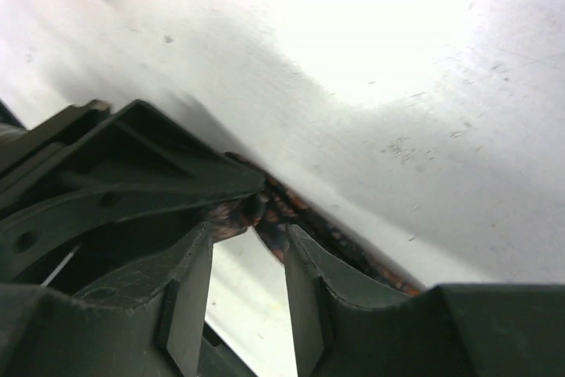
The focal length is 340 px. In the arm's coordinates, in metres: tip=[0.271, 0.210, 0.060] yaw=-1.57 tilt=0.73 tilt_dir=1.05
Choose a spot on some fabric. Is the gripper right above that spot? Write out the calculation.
Fabric: pixel (274, 208)
Spot straight below the gripper: (301, 187)
Offset right in the image ≈ -0.014 m
Offset up in the image ≈ -0.016 m
Image right, in the arm's axes = (cos(yaw), sin(yaw)) = (cos(-1.57), sin(-1.57)) = (0.001, -1.000)
Image up, in the arm's axes = (-sin(yaw), cos(yaw)) = (1.000, 0.001)
Move = offset right × image right + offset up × image up = -0.014 × (0.001, -1.000) + (-0.016) × (1.000, 0.001) = (-0.016, 0.014) m
Goal = tip + move = (0.271, 0.210) + (-0.016, 0.014) = (0.255, 0.224) m
Distance to move = √((-0.016)² + 0.014²) = 0.021 m
Lined up (within 0.02 m)? 0.021 ≥ 0.02, so no
